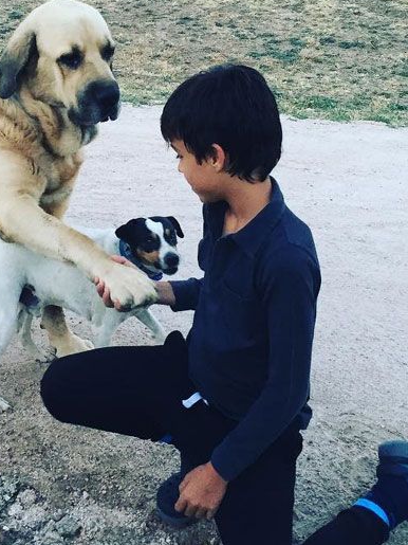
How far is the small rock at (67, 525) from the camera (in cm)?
291.0
